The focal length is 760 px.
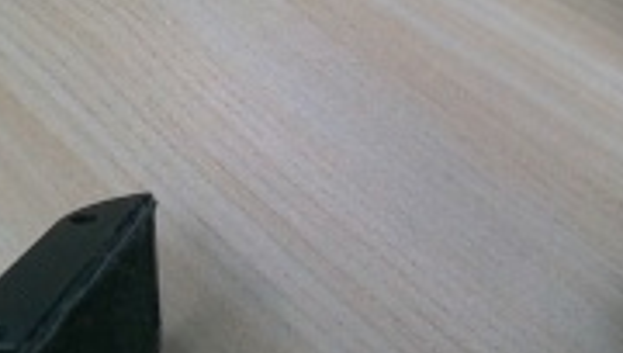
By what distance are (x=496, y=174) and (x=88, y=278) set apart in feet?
0.23

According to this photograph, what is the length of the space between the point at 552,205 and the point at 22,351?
8.3 centimetres

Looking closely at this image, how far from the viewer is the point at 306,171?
0.399ft

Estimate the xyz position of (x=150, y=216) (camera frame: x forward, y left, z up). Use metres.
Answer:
(0.091, 0.019, -0.005)

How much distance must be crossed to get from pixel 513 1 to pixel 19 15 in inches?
3.61

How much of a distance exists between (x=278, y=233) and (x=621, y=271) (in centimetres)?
5.2

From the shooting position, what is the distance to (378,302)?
0.11 metres

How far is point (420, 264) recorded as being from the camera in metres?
0.11

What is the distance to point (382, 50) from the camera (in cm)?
13.4

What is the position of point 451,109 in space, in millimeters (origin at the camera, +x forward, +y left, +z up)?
(127, -24, 11)

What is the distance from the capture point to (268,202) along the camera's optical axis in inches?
4.69

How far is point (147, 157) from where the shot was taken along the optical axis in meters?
0.12

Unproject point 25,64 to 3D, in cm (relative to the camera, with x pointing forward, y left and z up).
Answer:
(13.5, 5.0, 2.0)

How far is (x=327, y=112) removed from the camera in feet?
0.42

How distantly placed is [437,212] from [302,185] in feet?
0.07

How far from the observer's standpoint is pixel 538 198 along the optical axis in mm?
117

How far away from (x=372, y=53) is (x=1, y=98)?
0.06 m

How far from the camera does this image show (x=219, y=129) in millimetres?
126
